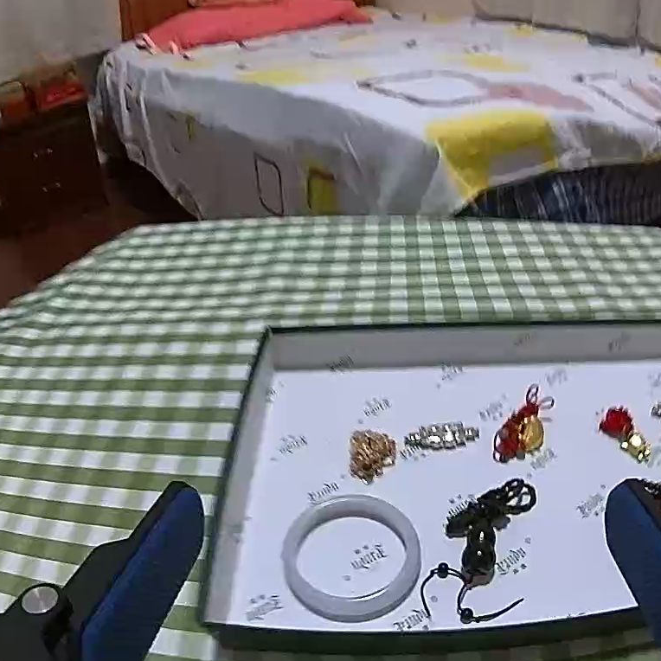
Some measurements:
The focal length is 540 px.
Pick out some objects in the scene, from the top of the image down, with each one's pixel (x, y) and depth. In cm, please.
1. red gold pendant: [618, 423]; 31.2 cm
2. red gold pendant: [522, 434]; 30.8 cm
3. gold brooch: [371, 452]; 29.9 cm
4. black cord necklace: [478, 522]; 25.9 cm
5. silver ring: [330, 607]; 22.6 cm

